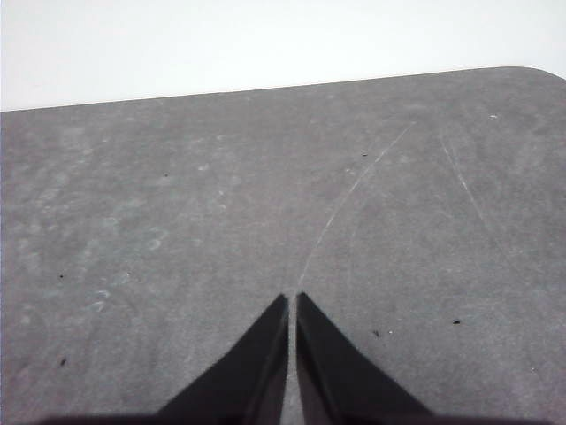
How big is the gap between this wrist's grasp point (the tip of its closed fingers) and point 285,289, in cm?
17.0

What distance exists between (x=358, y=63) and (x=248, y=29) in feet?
0.63

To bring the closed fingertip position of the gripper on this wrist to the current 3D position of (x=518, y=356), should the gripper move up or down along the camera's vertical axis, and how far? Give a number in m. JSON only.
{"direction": "down", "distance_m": 0.056}

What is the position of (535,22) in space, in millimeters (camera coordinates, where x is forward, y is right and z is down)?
(675, 415, -320)

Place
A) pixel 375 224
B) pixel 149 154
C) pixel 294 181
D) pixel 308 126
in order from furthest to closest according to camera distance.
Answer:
pixel 308 126
pixel 149 154
pixel 294 181
pixel 375 224

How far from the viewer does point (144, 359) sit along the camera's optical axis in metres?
0.25

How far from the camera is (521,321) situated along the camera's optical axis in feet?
0.84

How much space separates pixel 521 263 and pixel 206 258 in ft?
0.80

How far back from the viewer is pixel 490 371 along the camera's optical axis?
22.9 centimetres

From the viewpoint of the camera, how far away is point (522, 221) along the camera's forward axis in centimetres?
34.3

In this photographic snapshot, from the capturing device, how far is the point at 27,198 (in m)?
0.42

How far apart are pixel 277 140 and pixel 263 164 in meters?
0.07

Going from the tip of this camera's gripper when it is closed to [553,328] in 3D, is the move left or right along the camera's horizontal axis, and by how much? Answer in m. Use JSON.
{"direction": "right", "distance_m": 0.164}

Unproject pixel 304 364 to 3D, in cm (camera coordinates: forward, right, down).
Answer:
(10.2, 0.4, 3.9)

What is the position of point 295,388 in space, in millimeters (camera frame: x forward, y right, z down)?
(228, 3, 101)

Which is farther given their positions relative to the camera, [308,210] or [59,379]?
[308,210]

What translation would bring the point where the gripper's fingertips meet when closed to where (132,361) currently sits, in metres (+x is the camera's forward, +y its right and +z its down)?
(0.123, -0.098, 0.063)

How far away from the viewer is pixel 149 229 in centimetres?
36.3

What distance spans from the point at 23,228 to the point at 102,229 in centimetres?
7.7

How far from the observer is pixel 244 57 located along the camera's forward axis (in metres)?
0.66

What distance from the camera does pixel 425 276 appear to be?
0.29 m

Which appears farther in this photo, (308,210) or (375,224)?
(308,210)

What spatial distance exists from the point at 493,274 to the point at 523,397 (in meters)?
0.10

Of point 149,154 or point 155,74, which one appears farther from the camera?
point 155,74

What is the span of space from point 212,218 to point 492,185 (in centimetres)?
27.3

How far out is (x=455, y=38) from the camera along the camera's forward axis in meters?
0.68

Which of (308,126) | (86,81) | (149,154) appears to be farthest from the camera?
(86,81)
